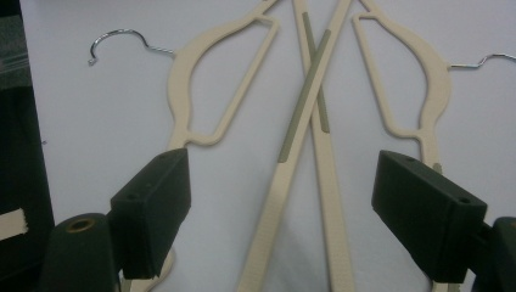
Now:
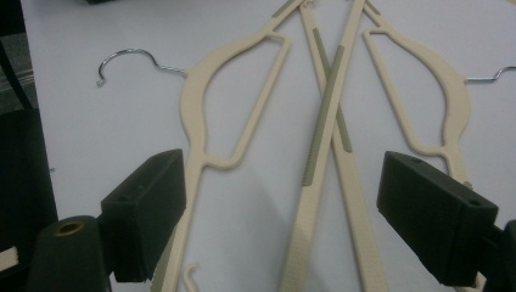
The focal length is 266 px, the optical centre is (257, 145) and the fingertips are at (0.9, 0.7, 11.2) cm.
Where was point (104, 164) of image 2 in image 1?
[93, 140]
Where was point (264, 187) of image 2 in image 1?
[242, 163]
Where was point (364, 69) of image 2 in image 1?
[349, 54]
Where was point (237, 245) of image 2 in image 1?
[213, 214]
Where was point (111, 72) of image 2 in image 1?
[102, 51]
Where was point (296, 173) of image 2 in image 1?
[273, 150]
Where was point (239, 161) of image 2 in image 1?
[220, 138]
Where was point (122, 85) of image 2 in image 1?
[113, 64]
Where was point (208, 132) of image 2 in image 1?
[193, 110]
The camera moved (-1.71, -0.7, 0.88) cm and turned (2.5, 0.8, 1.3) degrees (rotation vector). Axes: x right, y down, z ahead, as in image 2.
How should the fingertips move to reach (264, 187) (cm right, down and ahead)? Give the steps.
Match in image 1: (242, 163)
Lens distortion: small
Without the rotation = (242, 163) rotated by (-2.5, -0.8, -1.3) degrees = (239, 175)
Parallax in x = 239 - 264 = -25 px
Pixels from centre = 239 - 257 = -18 px
Depth = (focal length × move right - pixels from centre × move ahead) / parallax = (266 × (-1.71) - (-18) × 0.88) / (-25) = (-454.86 - (-15.84)) / (-25) = -439.02 / (-25) = 17.6 cm
Right of the camera = (x - centre x) × depth / focal length = (264 - 257) × 17.6 / 266 = 0.5 cm
Down from the camera = (y - centre y) × depth / focal length = (187 - 145) × 17.6 / 266 = 2.8 cm
From the fingertips = (right, down, depth) - fingertips = (0.5, 2.8, 17.6) - (0.9, 0.7, 11.2) = (-0.4, 2.1, 6.4) cm
If I closed now, would that point be between the fingertips? no
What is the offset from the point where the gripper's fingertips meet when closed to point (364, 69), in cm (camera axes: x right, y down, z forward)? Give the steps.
Match in image 1: (349, 54)
Lens distortion: small
Without the rotation = (349, 54) rotated by (-2.5, -0.8, -1.3) degrees = (342, 65)
Parallax in x = 342 - 364 = -22 px
Pixels from centre = 342 - 257 = 85 px
Depth = (focal length × move right - pixels from centre × move ahead) / parallax = (266 × (-1.71) - 85 × 0.88) / (-22) = (-454.86 - 74.8) / (-22) = -529.66 / (-22) = 24.1 cm
Right of the camera = (x - centre x) × depth / focal length = (364 - 257) × 24.1 / 266 = 9.7 cm
Down from the camera = (y - centre y) × depth / focal length = (69 - 145) × 24.1 / 266 = -6.9 cm
From the fingertips = (right, down, depth) - fingertips = (9.7, -6.9, 24.1) - (0.9, 0.7, 11.2) = (8.8, -7.6, 12.9) cm
If I closed now, would that point be between the fingertips? no
